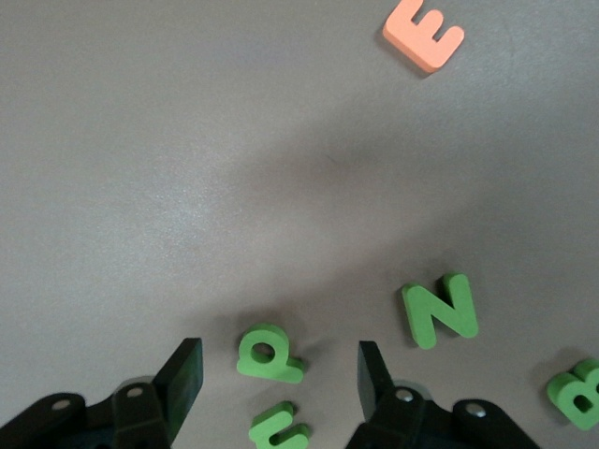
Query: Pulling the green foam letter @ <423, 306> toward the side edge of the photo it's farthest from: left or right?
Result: Left
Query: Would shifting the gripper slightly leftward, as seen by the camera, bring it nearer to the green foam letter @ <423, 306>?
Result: No
